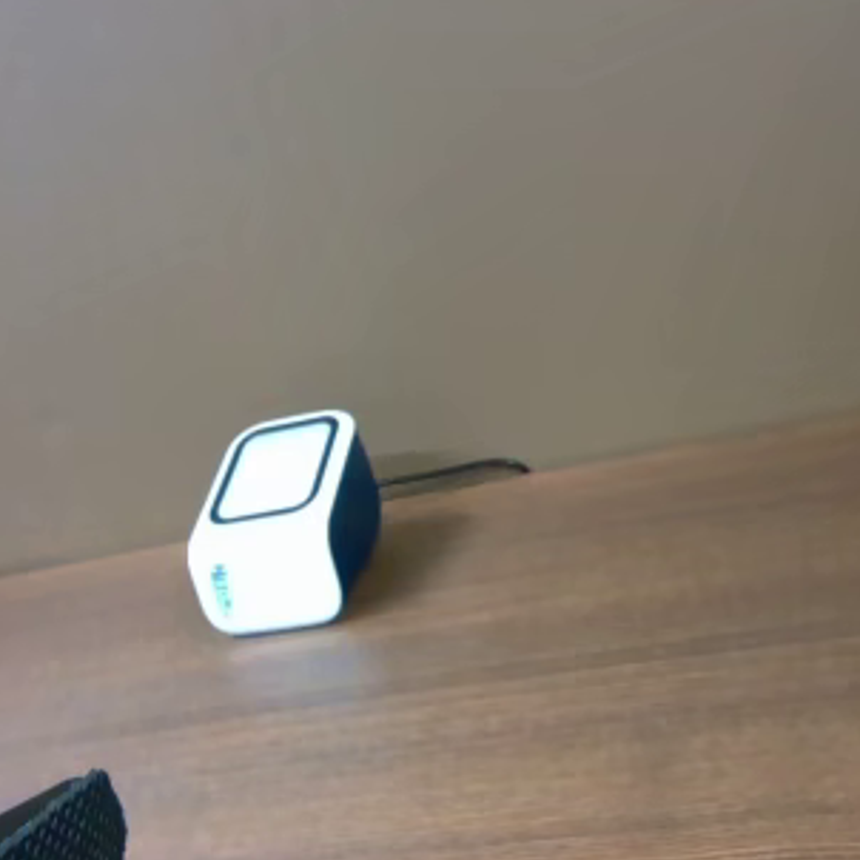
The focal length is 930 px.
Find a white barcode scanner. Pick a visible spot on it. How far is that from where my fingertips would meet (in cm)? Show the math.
Where the fingertips would meet: at (565, 825), depth ≈ 9.5 cm
White barcode scanner: at (286, 522), depth ≈ 51.3 cm
Ahead = object depth - fingertip depth = 51.3 - 9.5 = 41.8 cm
Right of the fingertips ≈ -15.6 cm
Down from the fingertips ≈ -1.5 cm
Total distance = sqrt(ahead^2 + right^2 + down^2) = sqrt(41.8^2 + (-15.6)^2 + (-1.5)^2) = 44.6 cm
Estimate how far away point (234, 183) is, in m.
0.574
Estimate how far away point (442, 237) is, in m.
0.579
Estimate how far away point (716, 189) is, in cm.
55.2
